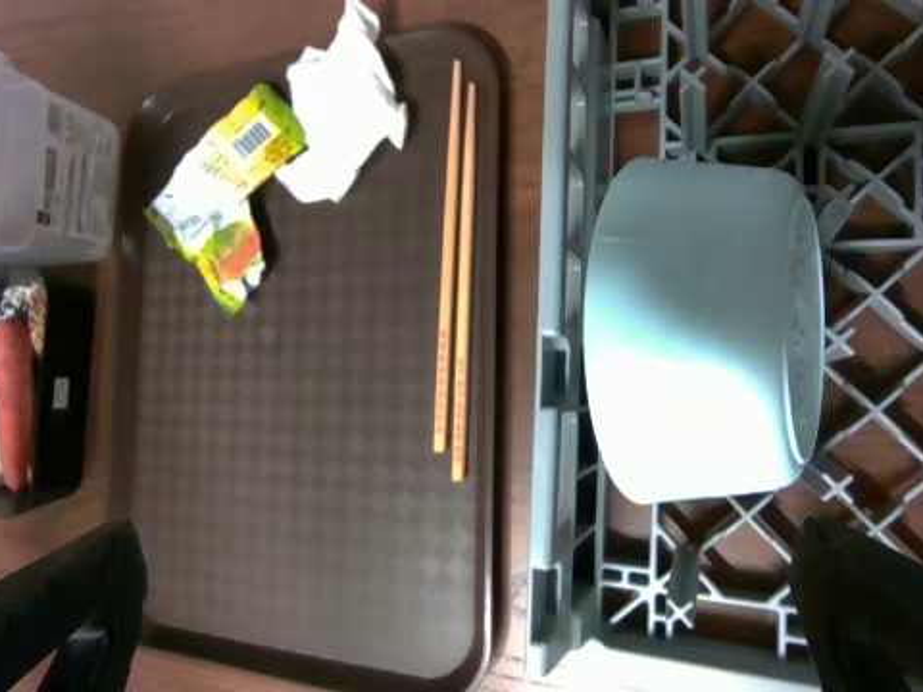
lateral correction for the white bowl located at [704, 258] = Right
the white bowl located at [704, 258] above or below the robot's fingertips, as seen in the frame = Above
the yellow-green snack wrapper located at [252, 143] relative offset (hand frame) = 15.2 cm left, 2.0 cm up, 36.3 cm forward
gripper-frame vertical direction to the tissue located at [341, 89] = Up
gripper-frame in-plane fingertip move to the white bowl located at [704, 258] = 6.0 cm right, 2.3 cm up
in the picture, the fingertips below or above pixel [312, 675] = Above
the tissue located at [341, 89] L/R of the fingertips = Left
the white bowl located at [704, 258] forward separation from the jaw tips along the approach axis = 8.7 cm
